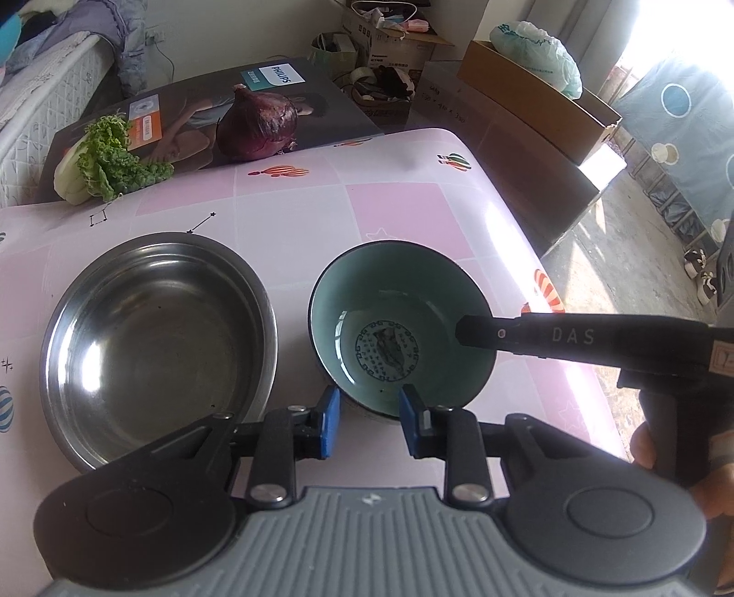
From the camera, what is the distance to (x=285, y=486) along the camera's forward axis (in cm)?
6.2

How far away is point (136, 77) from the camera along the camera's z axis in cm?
91.0

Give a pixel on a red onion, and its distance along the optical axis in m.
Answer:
(257, 124), 0.331 m

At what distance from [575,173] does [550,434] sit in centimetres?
76.4

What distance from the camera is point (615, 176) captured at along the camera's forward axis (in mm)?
676

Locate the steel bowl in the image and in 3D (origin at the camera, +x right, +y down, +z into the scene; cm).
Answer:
(158, 340), at (-15.0, 1.9, 21.0)

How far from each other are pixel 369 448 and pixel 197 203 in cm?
25.3

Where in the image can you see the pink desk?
[395, 216]

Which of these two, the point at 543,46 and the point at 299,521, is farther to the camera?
the point at 543,46

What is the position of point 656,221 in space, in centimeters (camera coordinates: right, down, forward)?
(168.8, -54.2, 144.7)

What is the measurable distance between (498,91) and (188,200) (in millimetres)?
735

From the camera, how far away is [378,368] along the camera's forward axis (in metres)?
0.201

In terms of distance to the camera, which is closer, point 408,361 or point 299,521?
point 299,521

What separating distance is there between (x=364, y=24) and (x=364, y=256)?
1390 mm

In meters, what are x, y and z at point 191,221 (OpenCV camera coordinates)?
(-0.156, -0.080, 0.263)

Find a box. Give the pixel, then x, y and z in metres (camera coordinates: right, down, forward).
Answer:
(202, 110), at (-0.269, -0.323, 0.430)

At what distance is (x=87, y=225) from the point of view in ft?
0.796

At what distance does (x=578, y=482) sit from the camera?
0.174ft

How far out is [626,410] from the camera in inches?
32.59

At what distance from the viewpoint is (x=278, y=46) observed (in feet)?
3.854

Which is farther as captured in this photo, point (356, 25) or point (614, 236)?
point (614, 236)
